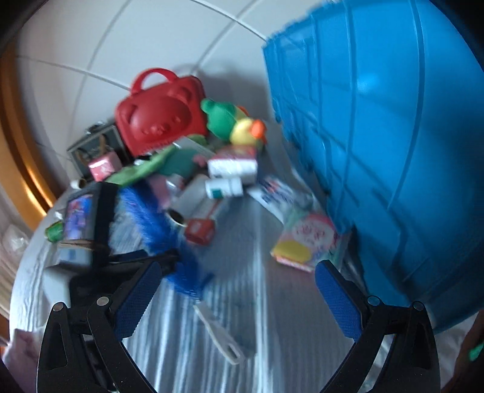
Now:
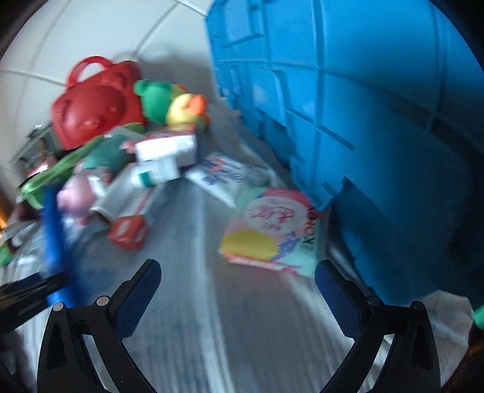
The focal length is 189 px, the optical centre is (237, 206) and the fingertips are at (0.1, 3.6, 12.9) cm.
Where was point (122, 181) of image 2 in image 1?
[194, 189]
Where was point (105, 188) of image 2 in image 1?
[179, 193]
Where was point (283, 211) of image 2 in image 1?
[318, 231]
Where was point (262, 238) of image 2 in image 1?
[302, 248]
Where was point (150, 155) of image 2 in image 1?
[219, 172]
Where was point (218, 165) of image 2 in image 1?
[274, 187]
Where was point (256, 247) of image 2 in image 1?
[296, 253]
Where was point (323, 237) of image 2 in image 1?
[342, 252]
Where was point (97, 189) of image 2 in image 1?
[173, 192]
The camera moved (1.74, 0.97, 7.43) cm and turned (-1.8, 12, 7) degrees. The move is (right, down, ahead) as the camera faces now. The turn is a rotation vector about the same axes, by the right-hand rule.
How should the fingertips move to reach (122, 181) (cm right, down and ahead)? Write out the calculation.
Match in image 1: (194, 189)
Lens distortion: too large to triangulate
Depth by eye ≈ 22.5 cm
Right of the camera ≈ -16.1 cm
Down from the camera ≈ -3.5 cm
From the fingertips = (right, down, depth) − fingertips = (-16.1, -3.5, 22.5) − (0.1, 3.6, 12.9) = (-16.2, -7.1, 9.6) cm
Between the fingers? no
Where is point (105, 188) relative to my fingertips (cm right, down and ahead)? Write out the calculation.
Match in image 1: (179, 193)
Lens distortion: too large to triangulate
Depth by eye ≈ 21.7 cm
Right of the camera ≈ -18.7 cm
Down from the camera ≈ -2.6 cm
From the fingertips = (right, down, depth) − fingertips = (-18.7, -2.6, 21.7) − (0.1, 3.6, 12.9) = (-18.8, -6.2, 8.8) cm
Between the fingers? no
